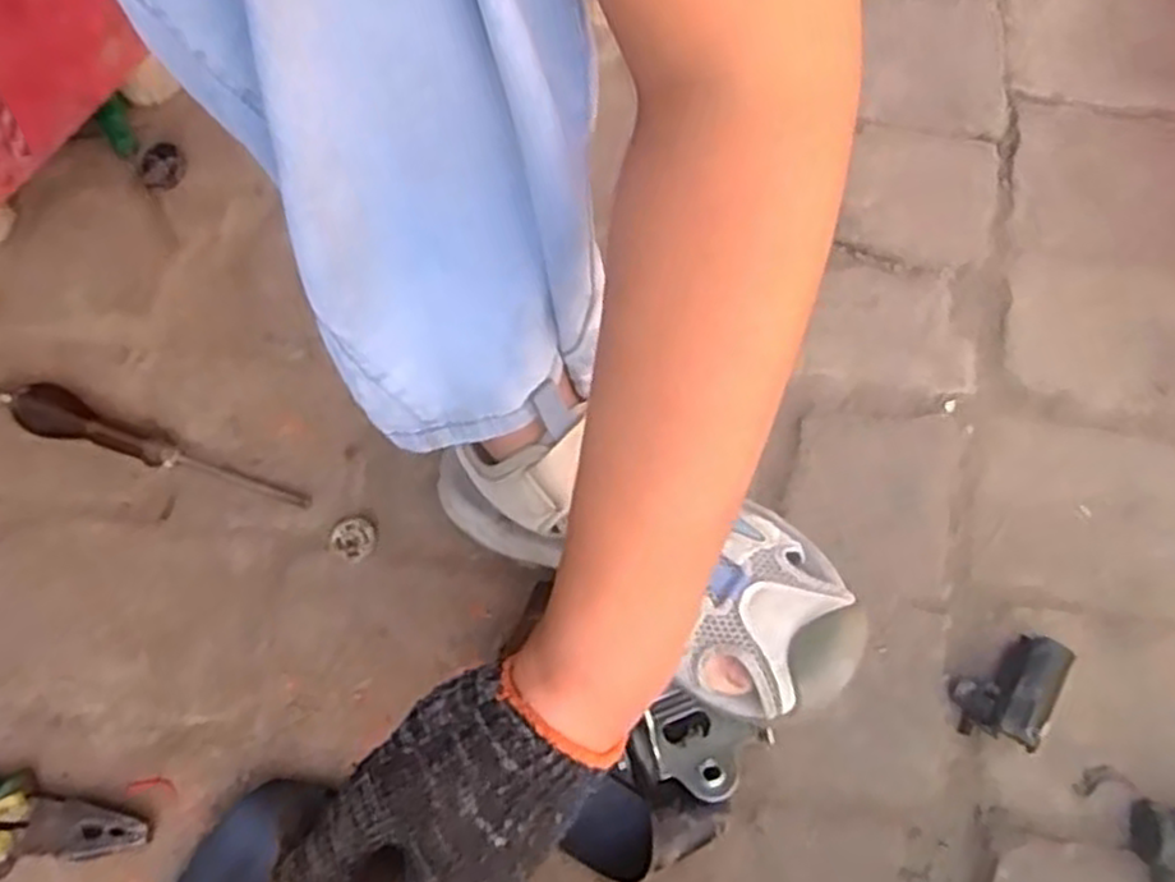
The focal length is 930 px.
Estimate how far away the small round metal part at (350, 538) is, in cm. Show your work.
Edges: (328, 538), (377, 538)
Actual span ≈ 3.0 cm
Apparent span = 377 - 328 = 49 px
Distance from the camera = focal length * actual span / apparent span = 930 * 3.0 / 49 = 56.9 cm
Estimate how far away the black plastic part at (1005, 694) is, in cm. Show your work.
Edges: (1035, 636), (993, 736)
Actual span ≈ 6.2 cm
Apparent span = sqrt((1035 - 993)^2 + (736 - 636)^2) = 108 px
Distance from the camera = focal length * actual span / apparent span = 930 * 6.2 / 108 = 53.4 cm
